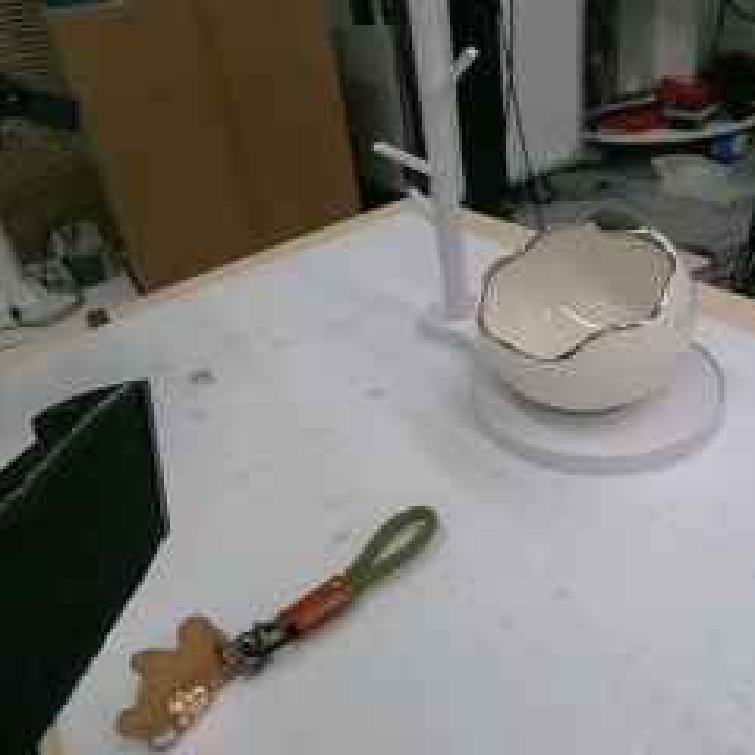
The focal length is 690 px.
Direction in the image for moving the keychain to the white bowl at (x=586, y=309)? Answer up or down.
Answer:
up
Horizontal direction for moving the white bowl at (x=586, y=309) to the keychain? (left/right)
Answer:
left
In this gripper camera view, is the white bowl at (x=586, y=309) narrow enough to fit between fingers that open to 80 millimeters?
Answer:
nope
